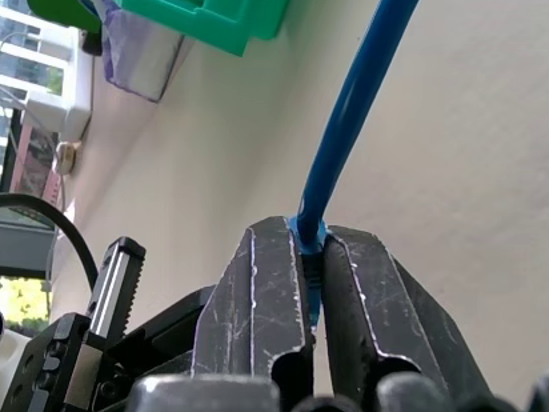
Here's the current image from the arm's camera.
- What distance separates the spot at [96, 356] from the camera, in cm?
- 16.4 cm.
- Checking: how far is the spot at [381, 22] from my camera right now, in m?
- 0.083 m.
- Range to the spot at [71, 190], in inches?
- 32.4 in.
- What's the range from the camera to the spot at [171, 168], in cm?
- 39.2 cm.
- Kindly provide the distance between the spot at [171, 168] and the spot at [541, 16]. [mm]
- 294 mm.
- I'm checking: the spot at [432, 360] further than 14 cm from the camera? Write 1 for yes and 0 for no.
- 0
